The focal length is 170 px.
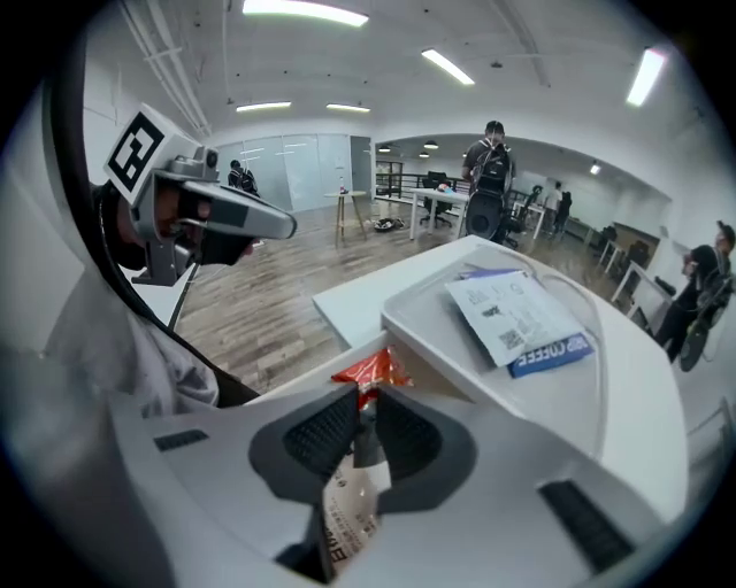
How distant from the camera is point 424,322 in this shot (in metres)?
0.13

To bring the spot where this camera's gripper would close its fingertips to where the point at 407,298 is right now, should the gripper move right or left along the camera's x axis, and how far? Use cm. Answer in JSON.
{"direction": "right", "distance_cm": 4.1}

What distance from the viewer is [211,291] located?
5.453 feet

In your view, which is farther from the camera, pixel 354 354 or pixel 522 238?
pixel 522 238

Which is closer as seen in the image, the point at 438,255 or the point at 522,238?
the point at 438,255

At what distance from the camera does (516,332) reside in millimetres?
88

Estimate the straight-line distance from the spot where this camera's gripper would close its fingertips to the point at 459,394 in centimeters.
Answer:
6.5

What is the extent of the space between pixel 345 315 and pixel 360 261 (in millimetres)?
1882

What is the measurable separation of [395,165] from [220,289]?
578.7 cm

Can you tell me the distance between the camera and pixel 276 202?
169.06 inches

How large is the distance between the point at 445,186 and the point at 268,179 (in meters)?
4.61

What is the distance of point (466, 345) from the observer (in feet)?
0.36

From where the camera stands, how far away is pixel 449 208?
9.431 feet

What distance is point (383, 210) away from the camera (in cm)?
419.9

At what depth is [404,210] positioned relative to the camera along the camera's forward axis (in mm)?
4203

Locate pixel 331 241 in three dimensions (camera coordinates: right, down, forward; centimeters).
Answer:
(-60.0, -90.2, 263.2)

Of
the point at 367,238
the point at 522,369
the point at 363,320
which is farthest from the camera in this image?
the point at 367,238

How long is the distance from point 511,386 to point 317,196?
592.7 cm

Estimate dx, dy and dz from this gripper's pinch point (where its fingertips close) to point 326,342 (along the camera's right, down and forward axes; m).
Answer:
(-0.292, 0.249, 1.040)

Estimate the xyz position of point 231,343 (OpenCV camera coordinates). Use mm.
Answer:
(-1056, 347, 1102)

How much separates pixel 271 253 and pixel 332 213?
2.50 meters

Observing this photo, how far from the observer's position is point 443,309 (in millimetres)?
141

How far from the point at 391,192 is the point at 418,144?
1.77 meters

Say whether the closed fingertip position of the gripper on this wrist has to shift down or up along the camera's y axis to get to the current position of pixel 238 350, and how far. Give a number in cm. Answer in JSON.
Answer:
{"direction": "down", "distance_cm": 32.5}

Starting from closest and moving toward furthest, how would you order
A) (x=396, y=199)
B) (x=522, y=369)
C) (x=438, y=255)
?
(x=522, y=369) → (x=438, y=255) → (x=396, y=199)

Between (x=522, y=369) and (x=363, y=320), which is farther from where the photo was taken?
(x=363, y=320)

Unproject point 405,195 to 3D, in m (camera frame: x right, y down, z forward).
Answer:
(1.173, -3.402, 5.175)
